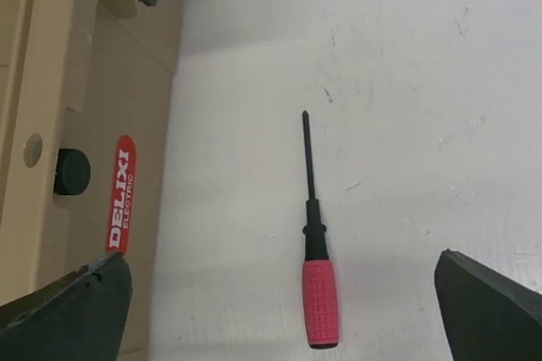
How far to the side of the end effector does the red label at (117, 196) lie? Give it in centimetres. Left 10.1 cm
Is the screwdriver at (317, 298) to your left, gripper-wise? Nope
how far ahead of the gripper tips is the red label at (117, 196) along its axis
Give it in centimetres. 12.1 cm
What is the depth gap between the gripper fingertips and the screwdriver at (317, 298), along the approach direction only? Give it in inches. 3.3 in
